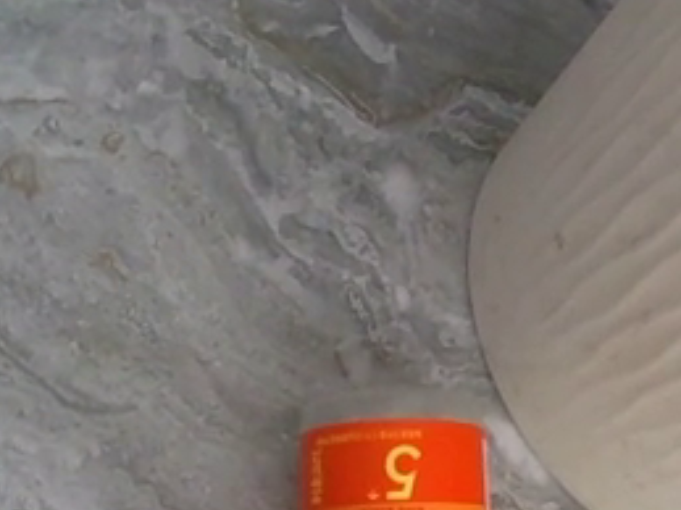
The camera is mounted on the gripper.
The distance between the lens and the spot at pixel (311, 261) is 383 mm.
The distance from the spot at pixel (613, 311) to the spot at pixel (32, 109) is 210 mm.
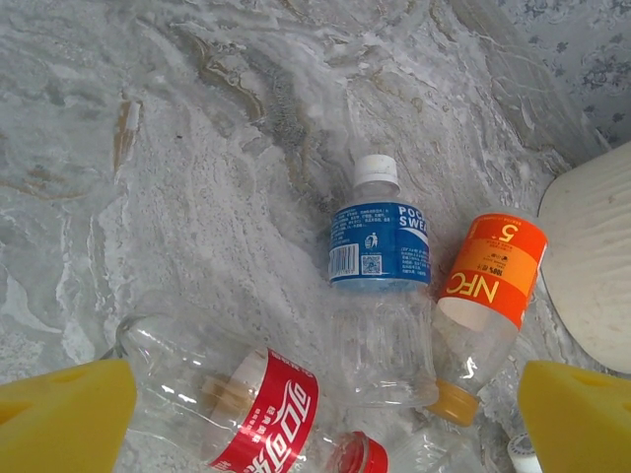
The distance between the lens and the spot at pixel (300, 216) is 276 mm.
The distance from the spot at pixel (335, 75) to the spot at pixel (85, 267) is 237 mm.
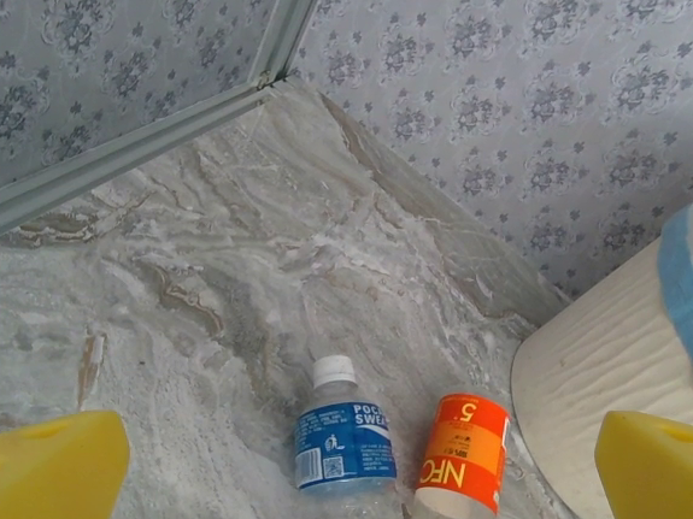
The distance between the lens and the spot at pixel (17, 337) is 302 mm.
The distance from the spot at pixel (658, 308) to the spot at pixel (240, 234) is 341 mm.
